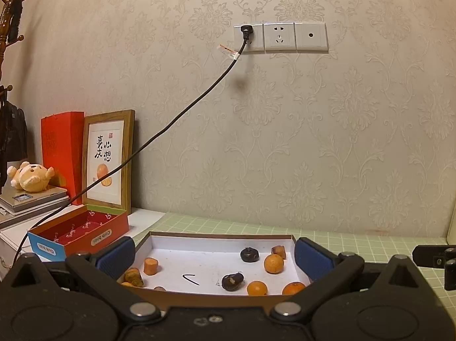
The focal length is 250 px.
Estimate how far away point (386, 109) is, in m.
0.523
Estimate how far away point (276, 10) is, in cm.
56.3
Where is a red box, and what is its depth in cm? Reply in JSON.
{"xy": [61, 130], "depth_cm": 82.6}
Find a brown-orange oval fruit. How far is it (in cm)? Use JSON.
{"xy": [255, 288], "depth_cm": 38.0}
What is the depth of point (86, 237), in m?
0.500
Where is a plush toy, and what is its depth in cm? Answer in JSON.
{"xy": [32, 178], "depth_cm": 76.1}
